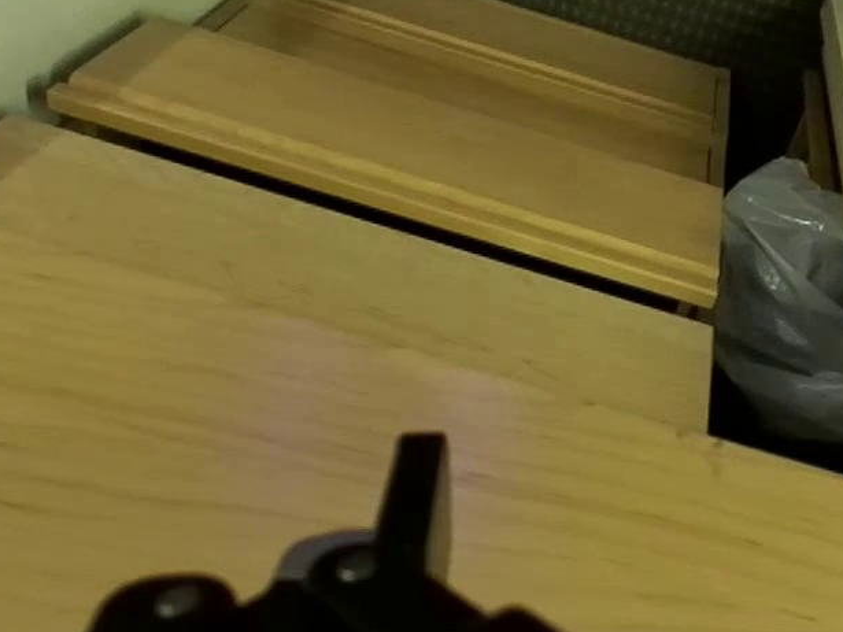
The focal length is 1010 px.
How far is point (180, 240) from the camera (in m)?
0.752
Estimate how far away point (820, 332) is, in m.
1.028
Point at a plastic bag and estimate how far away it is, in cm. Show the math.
Location: (791, 344)
Edge pixels: (763, 168), (804, 438)
Apparent span = √((804 - 763)² + (438 - 168)²) = 273 px
True span ≈ 29.5 cm
Depth = focal length × true span / apparent span = 1010 × 29.5 / 273 = 109.1 cm
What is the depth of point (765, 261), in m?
1.045
